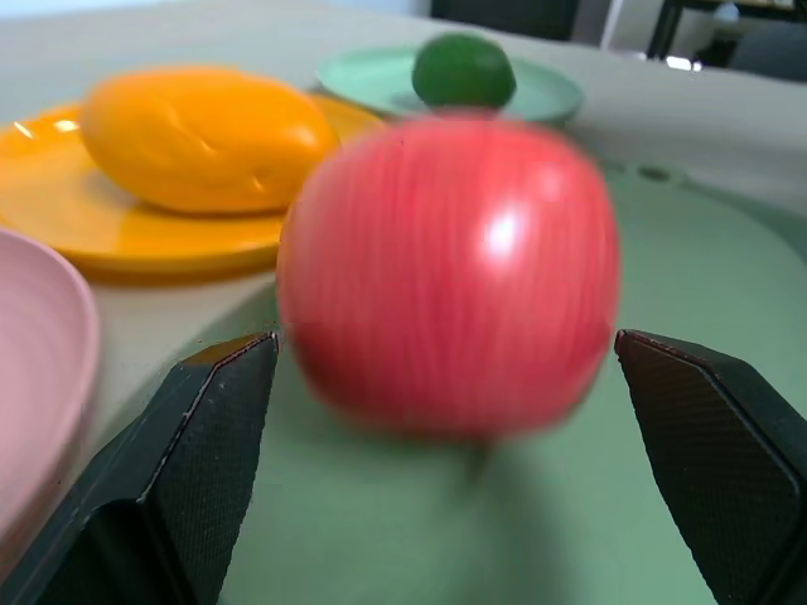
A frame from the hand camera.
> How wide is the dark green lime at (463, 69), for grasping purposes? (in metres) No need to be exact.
0.04
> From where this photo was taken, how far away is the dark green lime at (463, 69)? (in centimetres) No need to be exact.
30
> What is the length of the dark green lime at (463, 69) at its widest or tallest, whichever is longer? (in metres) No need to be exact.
0.06
